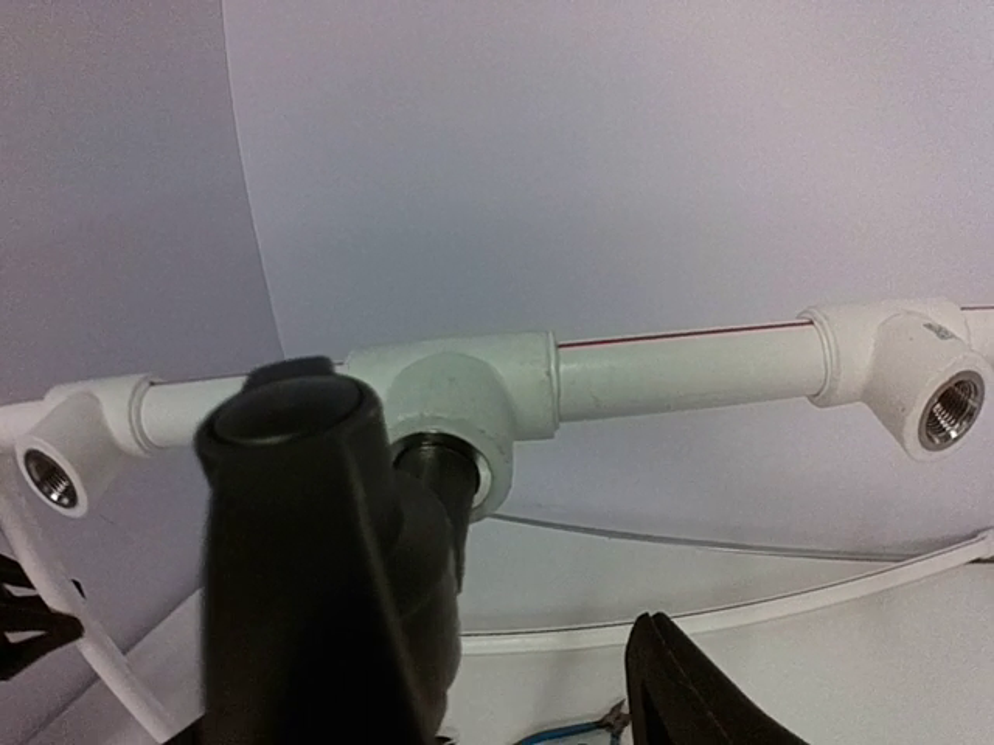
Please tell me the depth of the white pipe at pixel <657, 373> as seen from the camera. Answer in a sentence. The depth of the white pipe at pixel <657, 373> is 14.6 centimetres.
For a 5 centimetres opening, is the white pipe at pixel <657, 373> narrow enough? Yes.
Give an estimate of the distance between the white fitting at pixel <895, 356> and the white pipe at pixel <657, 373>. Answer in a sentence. The 3D distance between the white fitting at pixel <895, 356> and the white pipe at pixel <657, 373> comes to 7.5 centimetres.
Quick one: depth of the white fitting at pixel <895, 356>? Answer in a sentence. The estimated depth of the white fitting at pixel <895, 356> from the camera is 12.5 centimetres.
